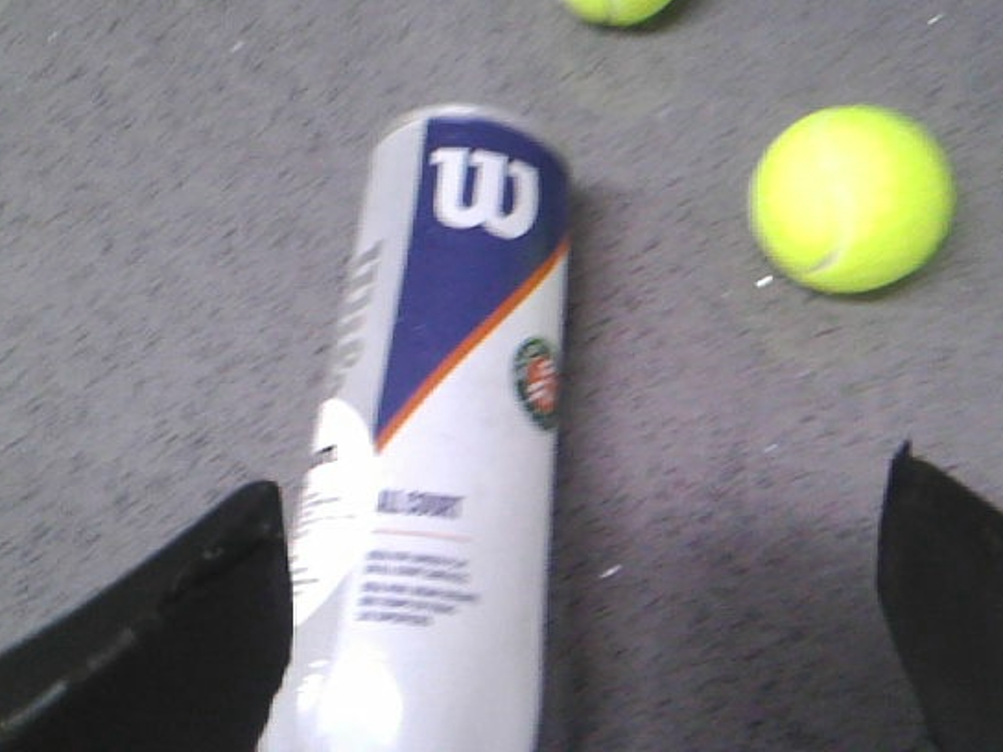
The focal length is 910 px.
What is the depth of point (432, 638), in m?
0.230
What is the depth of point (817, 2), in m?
0.419
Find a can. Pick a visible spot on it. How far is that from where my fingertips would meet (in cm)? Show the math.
Where the fingertips would meet: at (591, 537), depth ≈ 11.7 cm
Can: at (419, 548), depth ≈ 23.8 cm
Ahead = object depth - fingertip depth = 23.8 - 11.7 = 12.1 cm
Right of the fingertips ≈ -4.2 cm
Down from the fingertips ≈ 3.6 cm
Straight-line distance = sqrt(ahead^2 + right^2 + down^2) = sqrt(12.1^2 + (-4.2)^2 + 3.6^2) = 13.3 cm
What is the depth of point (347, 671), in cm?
22.5
